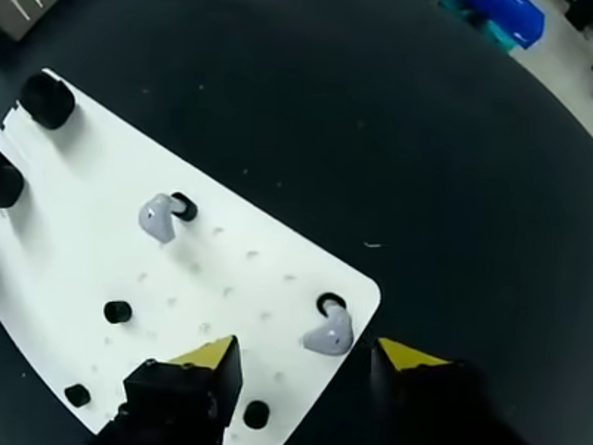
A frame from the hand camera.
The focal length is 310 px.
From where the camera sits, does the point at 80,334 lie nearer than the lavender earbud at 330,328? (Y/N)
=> N
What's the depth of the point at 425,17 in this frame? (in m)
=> It's about 0.187 meters away.
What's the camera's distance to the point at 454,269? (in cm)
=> Close to 14.7 centimeters.
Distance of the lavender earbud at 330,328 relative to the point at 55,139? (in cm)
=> They're about 19.9 centimeters apart.
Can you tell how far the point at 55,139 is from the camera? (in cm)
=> About 15.4 centimeters.
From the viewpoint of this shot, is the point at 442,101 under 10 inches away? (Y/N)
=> Y
